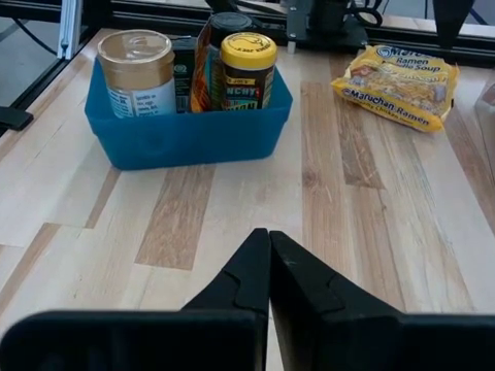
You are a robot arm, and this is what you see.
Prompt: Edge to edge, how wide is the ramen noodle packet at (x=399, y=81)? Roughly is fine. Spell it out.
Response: thirteen centimetres

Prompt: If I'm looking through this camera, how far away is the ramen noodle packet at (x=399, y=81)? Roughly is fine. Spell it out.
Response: thirty-nine centimetres

